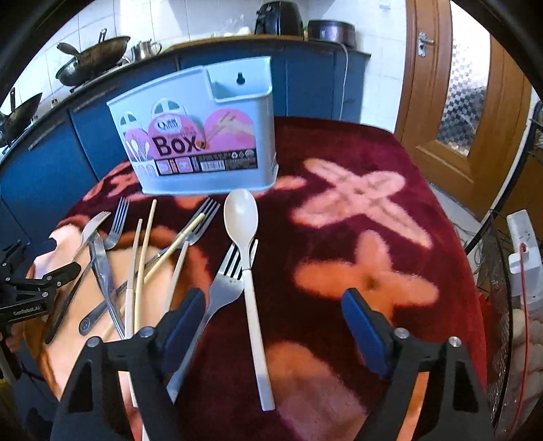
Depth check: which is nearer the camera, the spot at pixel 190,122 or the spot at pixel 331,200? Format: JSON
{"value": "spot at pixel 190,122"}
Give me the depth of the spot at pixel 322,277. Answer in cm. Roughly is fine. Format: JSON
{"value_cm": 14}
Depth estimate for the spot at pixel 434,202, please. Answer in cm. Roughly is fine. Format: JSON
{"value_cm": 20}
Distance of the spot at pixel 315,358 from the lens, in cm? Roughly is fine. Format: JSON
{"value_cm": 11}
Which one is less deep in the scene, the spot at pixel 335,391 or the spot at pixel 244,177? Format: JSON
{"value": "spot at pixel 335,391"}
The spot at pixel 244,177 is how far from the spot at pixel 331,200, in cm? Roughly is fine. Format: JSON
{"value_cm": 10}
